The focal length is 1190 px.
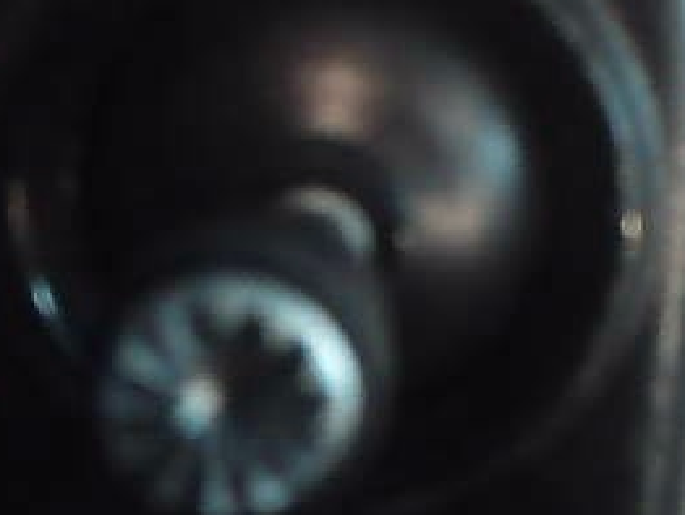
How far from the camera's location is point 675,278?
59 millimetres

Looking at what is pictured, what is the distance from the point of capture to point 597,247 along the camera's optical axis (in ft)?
0.19

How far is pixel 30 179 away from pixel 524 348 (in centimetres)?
2.7

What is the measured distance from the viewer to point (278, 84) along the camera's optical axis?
0.198ft

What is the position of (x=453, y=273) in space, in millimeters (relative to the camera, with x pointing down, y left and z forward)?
(1, -6, 61)

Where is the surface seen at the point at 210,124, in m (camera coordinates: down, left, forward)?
(-0.007, 0.007, 0.062)

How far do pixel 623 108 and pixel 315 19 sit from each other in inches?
0.63

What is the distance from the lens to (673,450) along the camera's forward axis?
0.06 m

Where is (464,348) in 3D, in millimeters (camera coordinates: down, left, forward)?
(5, -6, 62)

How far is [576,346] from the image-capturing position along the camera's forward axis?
0.200 ft

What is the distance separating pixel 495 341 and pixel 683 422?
1.1 centimetres

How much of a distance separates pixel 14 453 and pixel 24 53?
0.87 inches

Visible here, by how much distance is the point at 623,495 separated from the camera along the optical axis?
0.06 m

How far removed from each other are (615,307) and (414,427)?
0.041 ft

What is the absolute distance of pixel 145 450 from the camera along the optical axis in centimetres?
6.0

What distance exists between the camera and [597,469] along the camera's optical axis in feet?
0.21

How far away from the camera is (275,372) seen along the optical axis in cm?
5.7
